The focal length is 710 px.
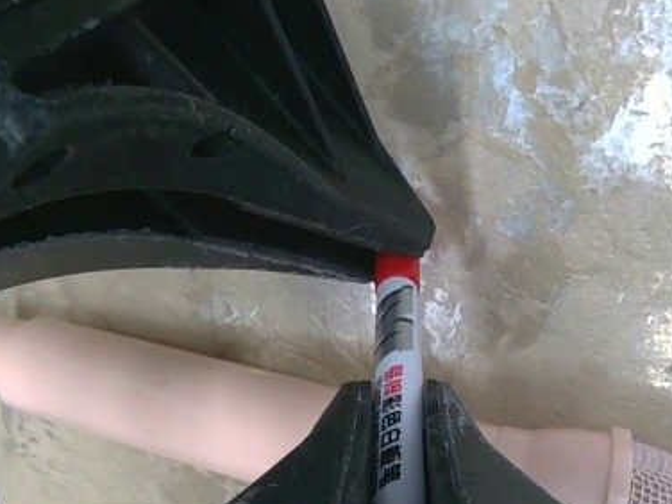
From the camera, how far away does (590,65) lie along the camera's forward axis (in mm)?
180

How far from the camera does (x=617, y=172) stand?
0.18 metres

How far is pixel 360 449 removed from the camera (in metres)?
0.10

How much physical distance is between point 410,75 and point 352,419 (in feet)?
0.36

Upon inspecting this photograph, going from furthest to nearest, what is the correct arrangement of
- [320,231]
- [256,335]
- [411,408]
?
[256,335] → [320,231] → [411,408]

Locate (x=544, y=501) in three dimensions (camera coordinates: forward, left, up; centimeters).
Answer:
(8.1, -2.5, -3.0)

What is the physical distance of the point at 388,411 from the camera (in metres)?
0.13

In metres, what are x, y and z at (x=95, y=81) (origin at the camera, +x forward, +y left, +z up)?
(0.101, 0.032, 0.023)

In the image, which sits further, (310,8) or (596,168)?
(596,168)

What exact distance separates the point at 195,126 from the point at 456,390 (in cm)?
13.3

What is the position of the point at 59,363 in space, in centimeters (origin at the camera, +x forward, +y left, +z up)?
(21.7, 8.2, -3.4)

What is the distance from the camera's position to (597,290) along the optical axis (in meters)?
0.19

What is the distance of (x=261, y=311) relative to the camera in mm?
223

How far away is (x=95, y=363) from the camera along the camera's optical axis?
21.5cm

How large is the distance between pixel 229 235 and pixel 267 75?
33 mm

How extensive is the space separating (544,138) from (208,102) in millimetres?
110

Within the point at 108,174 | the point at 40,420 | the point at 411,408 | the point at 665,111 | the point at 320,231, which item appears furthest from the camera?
the point at 40,420

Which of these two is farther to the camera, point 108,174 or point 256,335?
point 256,335

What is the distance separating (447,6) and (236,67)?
0.07m

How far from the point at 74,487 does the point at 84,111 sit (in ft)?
0.70

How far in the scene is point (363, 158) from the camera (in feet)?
0.54

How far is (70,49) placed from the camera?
0.09m
